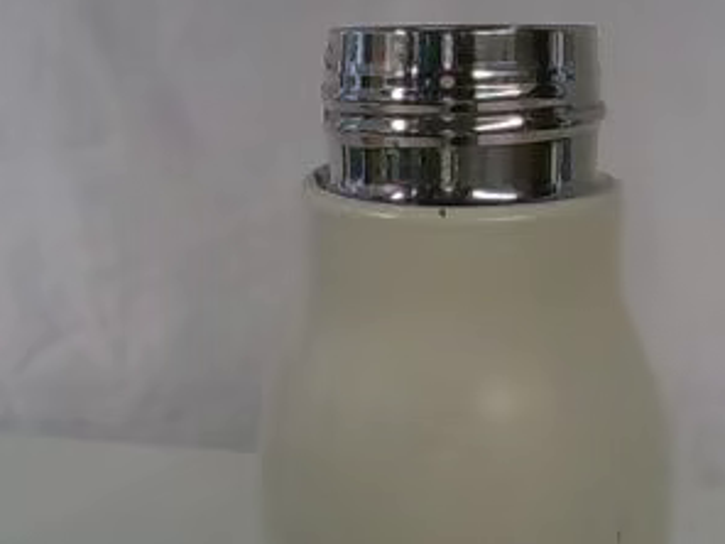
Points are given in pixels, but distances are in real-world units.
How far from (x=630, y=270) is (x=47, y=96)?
0.34 m

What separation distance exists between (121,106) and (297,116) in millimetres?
104

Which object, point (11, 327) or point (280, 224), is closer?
point (280, 224)

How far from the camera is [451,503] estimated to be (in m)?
0.13

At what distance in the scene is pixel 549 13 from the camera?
19.52 inches

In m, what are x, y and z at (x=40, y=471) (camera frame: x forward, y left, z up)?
(0.537, 0.177, -0.111)

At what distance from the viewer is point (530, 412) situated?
12.8 centimetres

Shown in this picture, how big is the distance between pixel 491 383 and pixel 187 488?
0.41 m

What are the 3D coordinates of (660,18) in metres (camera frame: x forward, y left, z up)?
(0.484, -0.149, 0.127)

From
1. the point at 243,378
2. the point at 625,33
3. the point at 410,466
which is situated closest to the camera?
the point at 410,466

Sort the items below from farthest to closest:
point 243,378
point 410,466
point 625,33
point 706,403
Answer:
1. point 243,378
2. point 706,403
3. point 625,33
4. point 410,466

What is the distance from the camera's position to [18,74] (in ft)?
1.89

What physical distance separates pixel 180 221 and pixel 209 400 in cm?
11.2

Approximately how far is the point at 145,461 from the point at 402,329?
1.464 ft

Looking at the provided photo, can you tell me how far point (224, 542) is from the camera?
44.7 cm

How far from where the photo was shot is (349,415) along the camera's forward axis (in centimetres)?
13.2

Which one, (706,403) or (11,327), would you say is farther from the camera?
(11,327)

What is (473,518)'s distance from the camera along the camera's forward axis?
4.98 inches

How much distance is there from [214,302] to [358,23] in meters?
0.18

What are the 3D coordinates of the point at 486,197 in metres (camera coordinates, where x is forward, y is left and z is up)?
(0.126, -0.016, 0.010)

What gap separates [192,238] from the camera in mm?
575

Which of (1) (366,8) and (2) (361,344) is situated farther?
(1) (366,8)

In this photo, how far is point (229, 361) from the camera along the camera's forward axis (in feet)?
1.94
